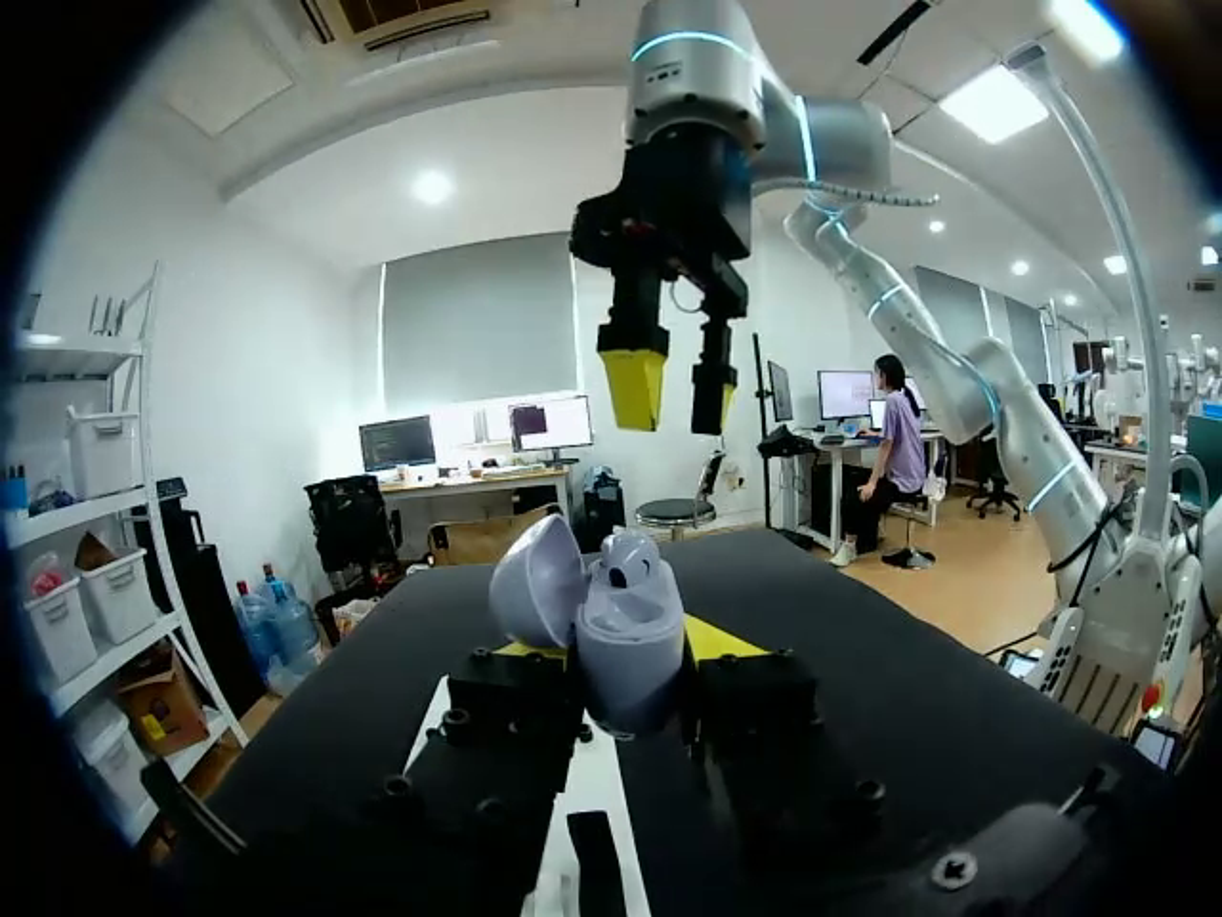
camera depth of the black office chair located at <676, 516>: 1667 mm.
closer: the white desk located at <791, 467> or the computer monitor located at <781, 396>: The computer monitor.
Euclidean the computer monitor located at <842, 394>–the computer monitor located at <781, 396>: 633 mm.
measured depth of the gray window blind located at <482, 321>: 2700 mm.
